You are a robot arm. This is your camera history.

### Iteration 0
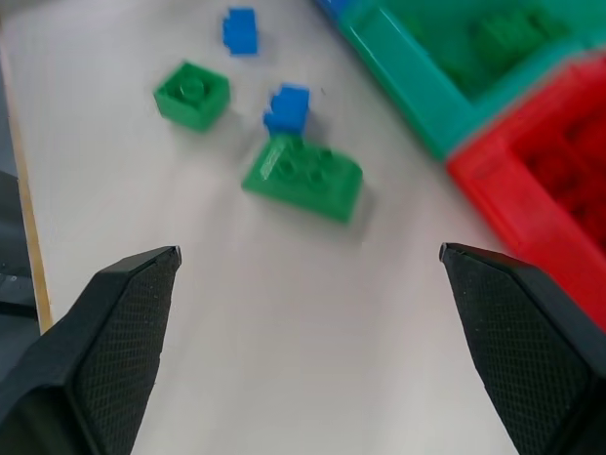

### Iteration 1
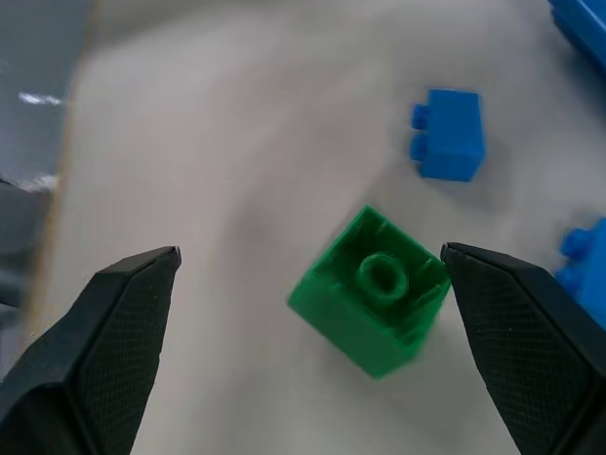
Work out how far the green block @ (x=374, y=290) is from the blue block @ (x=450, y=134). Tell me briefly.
Just about 0.065 metres.

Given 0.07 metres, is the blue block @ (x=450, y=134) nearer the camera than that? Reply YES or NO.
NO

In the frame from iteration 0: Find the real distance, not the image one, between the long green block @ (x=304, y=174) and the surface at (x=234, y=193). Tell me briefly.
roughly 0.043 metres

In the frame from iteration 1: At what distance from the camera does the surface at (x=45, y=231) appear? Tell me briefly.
Close to 0.138 metres.

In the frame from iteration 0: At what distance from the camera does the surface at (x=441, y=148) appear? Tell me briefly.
I'd say 0.195 metres.

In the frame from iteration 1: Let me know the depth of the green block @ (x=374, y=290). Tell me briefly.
Looks like 0.106 metres.

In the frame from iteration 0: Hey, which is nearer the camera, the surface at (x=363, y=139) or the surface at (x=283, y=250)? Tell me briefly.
The surface at (x=283, y=250), by the look of it.

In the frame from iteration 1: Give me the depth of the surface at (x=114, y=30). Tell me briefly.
Roughly 0.196 metres from the viewpoint.

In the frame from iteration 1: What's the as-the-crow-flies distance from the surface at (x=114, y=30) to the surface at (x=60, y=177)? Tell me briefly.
That's roughly 0.095 metres.

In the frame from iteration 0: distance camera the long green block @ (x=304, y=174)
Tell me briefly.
It's about 0.200 metres away.

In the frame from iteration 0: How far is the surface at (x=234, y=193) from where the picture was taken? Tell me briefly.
Roughly 0.216 metres.

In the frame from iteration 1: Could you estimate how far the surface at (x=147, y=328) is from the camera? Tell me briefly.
Its depth is about 0.077 metres.

